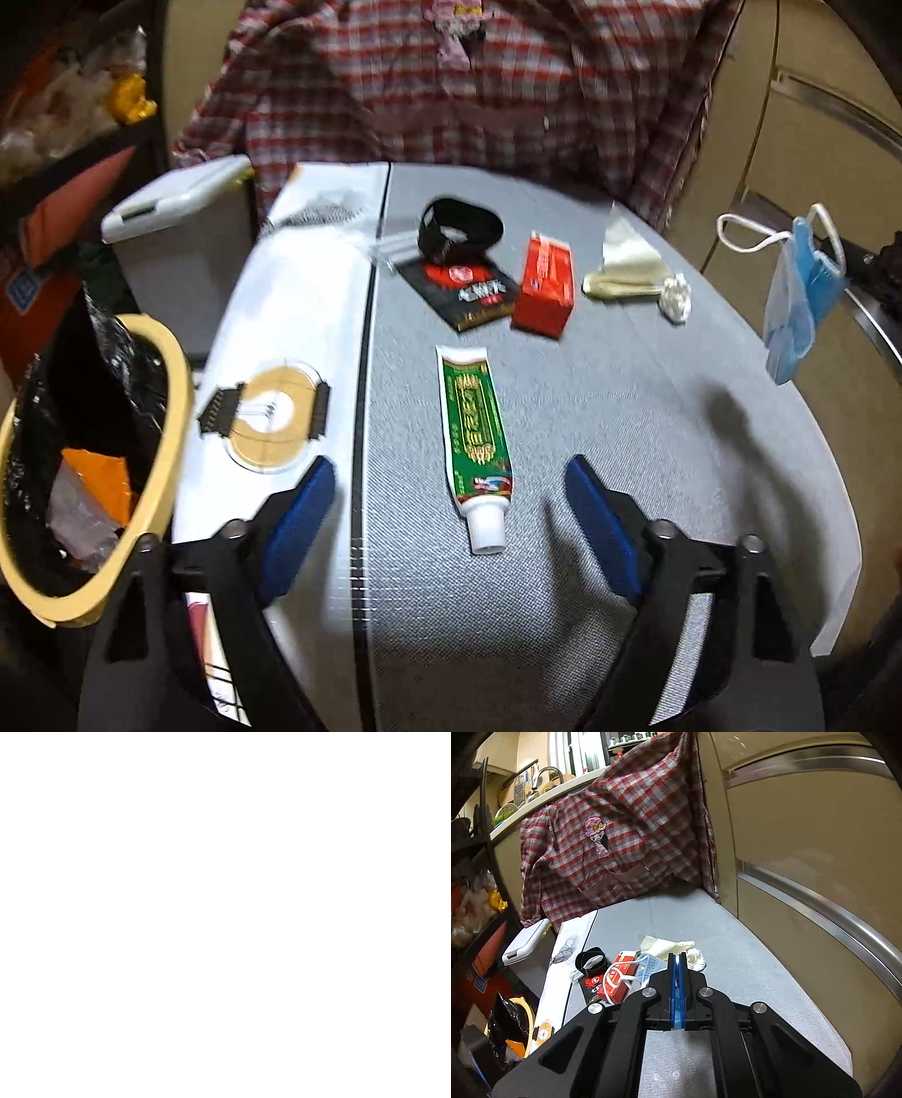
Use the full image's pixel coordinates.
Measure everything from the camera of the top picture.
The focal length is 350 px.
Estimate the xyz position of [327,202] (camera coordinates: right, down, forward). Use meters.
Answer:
(-0.135, -0.176, 0.326)

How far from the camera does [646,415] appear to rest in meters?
0.179

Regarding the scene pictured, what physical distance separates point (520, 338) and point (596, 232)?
25.2 cm

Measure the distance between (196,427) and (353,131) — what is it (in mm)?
548

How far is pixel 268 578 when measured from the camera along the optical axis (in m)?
0.059

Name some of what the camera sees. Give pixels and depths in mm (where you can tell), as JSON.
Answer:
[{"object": "face mask", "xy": [801, 298]}, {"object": "red box", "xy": [546, 286], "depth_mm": 202}, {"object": "grey table", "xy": [648, 438], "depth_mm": 167}, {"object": "beige wrapper", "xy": [625, 265], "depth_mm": 244}, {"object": "white lidded bin", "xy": [180, 197], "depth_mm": 283}, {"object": "crumpled tissue", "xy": [676, 293], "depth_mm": 252}]

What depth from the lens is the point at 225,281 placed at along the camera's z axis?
429 millimetres

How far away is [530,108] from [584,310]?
0.348 m

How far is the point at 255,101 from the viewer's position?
0.366 m

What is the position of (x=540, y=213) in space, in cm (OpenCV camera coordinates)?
(10.8, -18.8, 38.6)

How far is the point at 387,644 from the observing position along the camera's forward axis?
0.089 meters

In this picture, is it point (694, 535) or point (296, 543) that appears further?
point (694, 535)

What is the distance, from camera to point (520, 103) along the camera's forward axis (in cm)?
37.8

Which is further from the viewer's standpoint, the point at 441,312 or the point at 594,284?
the point at 594,284

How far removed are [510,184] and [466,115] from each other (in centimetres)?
13.5

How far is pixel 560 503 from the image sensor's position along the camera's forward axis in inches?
5.41

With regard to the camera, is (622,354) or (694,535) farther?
(622,354)

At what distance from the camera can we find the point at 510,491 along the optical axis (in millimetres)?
127
